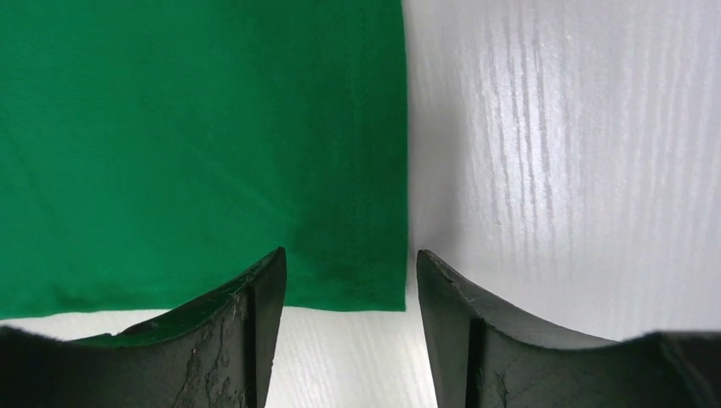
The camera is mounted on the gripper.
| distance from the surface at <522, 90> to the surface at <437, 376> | 0.096 meters. |
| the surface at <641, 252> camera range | 0.136 meters. |
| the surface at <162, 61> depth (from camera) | 0.136 meters. |
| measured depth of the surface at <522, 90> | 0.122 meters. |
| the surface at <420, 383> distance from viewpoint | 0.178 meters. |
